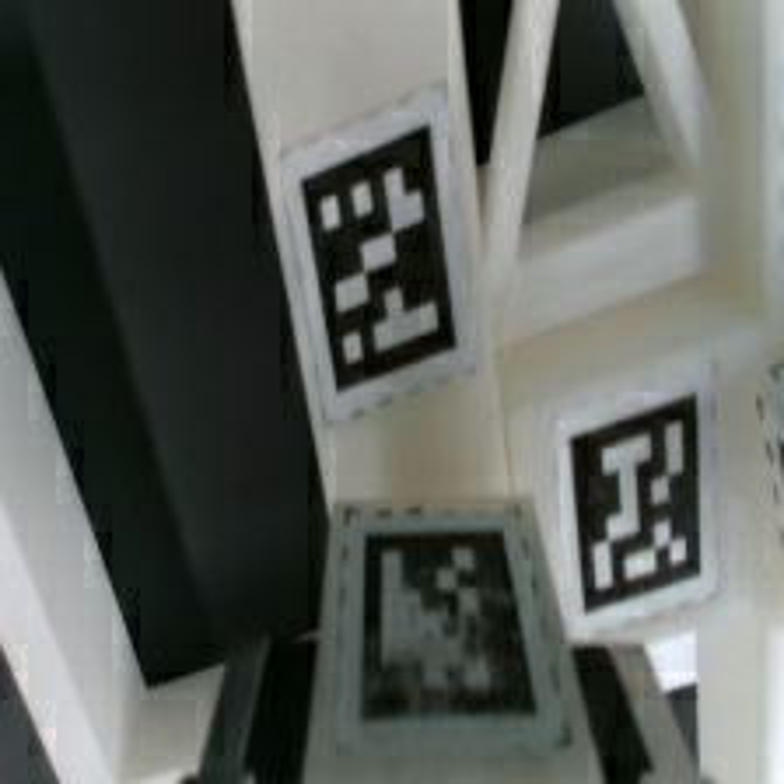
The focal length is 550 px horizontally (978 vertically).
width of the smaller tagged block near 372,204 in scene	25 millimetres.
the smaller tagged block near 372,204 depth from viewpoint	82 millimetres.
